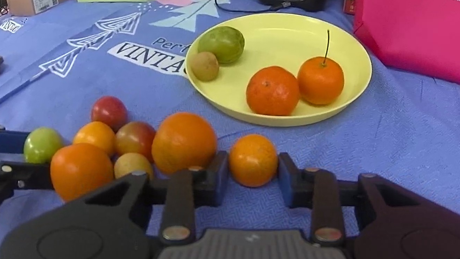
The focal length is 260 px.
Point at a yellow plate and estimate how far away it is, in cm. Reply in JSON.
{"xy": [284, 40], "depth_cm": 30.6}
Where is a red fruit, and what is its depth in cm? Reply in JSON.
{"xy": [110, 111], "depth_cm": 18.4}
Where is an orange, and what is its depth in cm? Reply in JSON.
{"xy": [185, 141], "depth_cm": 14.4}
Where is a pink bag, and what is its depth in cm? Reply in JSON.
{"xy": [441, 7], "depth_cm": 22.4}
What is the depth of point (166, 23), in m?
0.373
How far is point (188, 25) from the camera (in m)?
0.360
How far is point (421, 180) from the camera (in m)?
0.148
